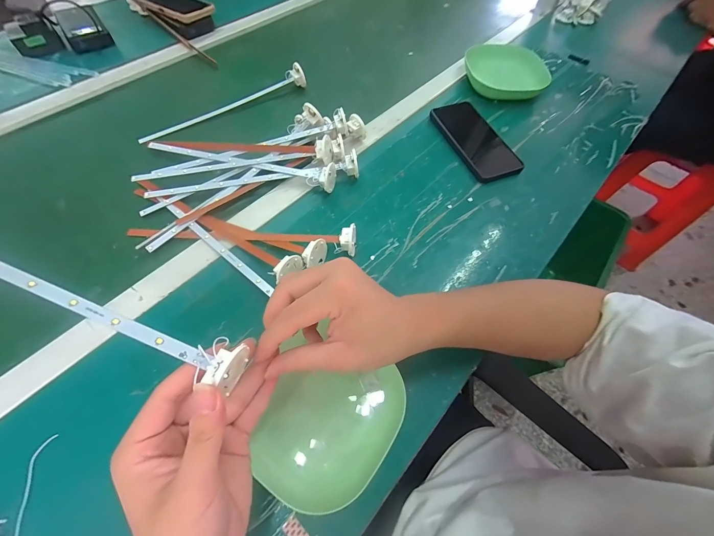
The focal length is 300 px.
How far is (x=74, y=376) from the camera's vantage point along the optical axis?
0.950ft

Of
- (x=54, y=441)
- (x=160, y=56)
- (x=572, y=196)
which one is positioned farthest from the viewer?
(x=160, y=56)

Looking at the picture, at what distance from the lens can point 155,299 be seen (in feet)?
1.122

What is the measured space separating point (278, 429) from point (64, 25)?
2.920 feet

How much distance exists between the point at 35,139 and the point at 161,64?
9.88 inches

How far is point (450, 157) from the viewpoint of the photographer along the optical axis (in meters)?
0.469

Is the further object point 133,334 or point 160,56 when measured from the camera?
point 160,56

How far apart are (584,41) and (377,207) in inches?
29.25

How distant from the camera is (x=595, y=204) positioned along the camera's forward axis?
936mm

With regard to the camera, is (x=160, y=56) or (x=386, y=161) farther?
(x=160, y=56)

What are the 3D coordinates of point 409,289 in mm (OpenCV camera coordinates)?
(61, 25, 357)

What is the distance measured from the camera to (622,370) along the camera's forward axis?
252mm

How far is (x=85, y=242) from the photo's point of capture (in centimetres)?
37.5

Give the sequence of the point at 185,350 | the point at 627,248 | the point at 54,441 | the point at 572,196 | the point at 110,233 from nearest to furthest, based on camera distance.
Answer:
the point at 185,350 < the point at 54,441 < the point at 110,233 < the point at 572,196 < the point at 627,248

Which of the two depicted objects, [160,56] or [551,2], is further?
[551,2]

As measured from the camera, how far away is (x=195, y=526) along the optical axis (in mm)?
160

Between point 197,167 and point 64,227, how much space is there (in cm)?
17.8

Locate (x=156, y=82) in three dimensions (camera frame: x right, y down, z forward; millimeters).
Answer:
(-380, -352, 574)

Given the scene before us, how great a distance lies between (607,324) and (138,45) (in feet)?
3.086

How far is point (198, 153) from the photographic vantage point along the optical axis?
0.450 meters

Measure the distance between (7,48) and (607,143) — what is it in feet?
3.673

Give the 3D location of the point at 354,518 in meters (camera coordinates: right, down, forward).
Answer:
(-0.002, 0.213, 0.260)

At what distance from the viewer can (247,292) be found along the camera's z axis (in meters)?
0.337
